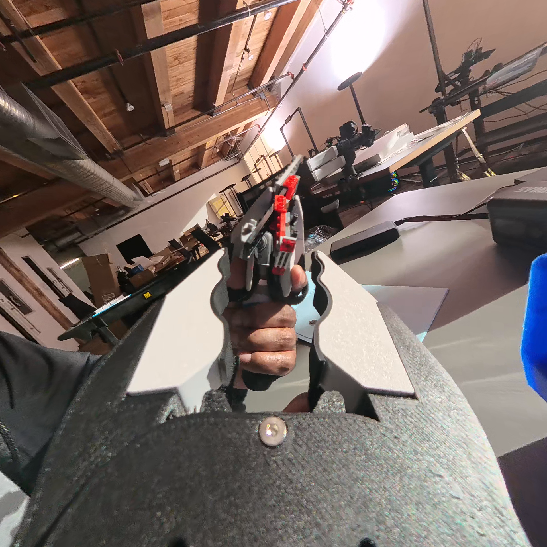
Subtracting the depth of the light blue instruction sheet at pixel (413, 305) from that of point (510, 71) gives 1.5 metres.
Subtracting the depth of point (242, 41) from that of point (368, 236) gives -3.7 metres.
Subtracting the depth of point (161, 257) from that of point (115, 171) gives 2.2 metres.
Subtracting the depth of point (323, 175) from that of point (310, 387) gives -1.0 metres.
